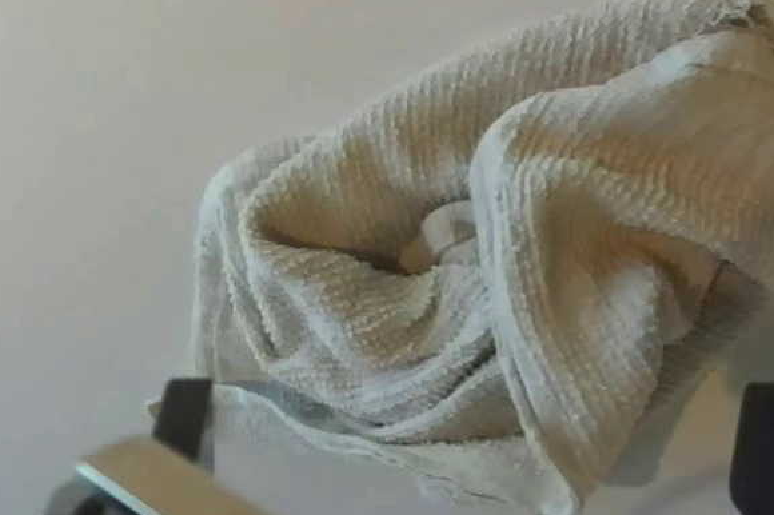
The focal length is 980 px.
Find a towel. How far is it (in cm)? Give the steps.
Position in the image: (487, 258)
Edge pixels: (448, 61), (623, 444)
Size in pixels = sqrt((623 - 448)^2 + (444 - 61)^2) = 421 px
Physical size: about 15.3 cm
Depth = focal length * physical size / size in pixels = 980 * 15.3 / 421 = 35.6 cm
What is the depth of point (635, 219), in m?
0.34
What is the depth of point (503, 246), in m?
0.34
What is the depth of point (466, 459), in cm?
37.5
